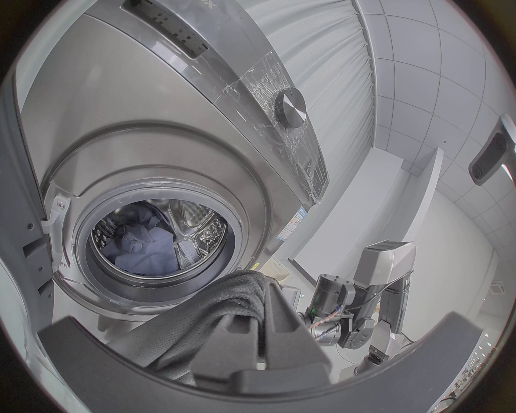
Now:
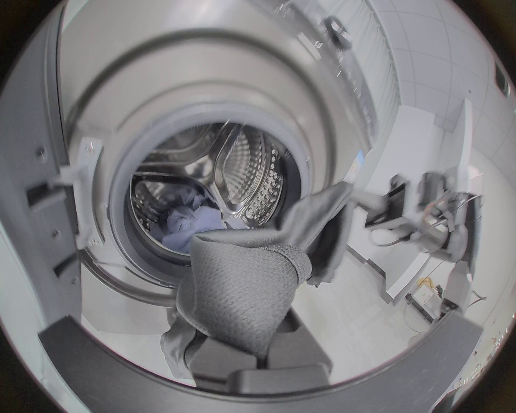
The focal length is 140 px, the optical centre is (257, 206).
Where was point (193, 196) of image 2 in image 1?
[149, 216]
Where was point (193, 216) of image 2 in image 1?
[146, 237]
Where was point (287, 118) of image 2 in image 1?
[221, 191]
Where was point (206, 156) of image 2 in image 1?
hidden
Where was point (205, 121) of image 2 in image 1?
[146, 198]
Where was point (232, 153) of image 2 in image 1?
hidden
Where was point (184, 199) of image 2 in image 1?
[141, 216]
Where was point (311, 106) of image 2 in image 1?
[248, 180]
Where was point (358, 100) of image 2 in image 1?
[301, 171]
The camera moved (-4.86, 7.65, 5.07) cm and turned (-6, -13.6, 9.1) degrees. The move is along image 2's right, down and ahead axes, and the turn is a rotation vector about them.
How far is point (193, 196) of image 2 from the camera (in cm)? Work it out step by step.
In image 1: (149, 216)
Lens distortion: too large to triangulate
Estimated depth: about 48.1 cm
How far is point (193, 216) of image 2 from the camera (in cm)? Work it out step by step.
In image 1: (146, 237)
Lens distortion: too large to triangulate
Estimated depth: about 36.2 cm
